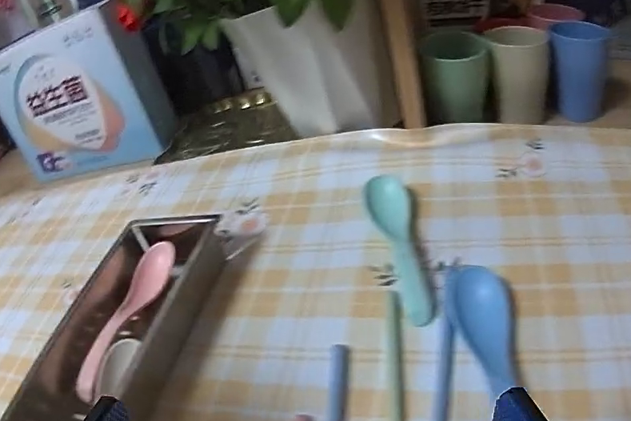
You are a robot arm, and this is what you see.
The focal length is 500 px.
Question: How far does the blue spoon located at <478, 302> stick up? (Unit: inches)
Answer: It's 0.8 inches tall.

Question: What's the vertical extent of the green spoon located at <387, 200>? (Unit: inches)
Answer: It stands 0.8 inches high.

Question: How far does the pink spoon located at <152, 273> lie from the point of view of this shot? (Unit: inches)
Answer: That's 15.6 inches.

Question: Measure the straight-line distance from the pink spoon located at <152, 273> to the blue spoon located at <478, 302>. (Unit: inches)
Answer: That's roughly 10.1 inches.

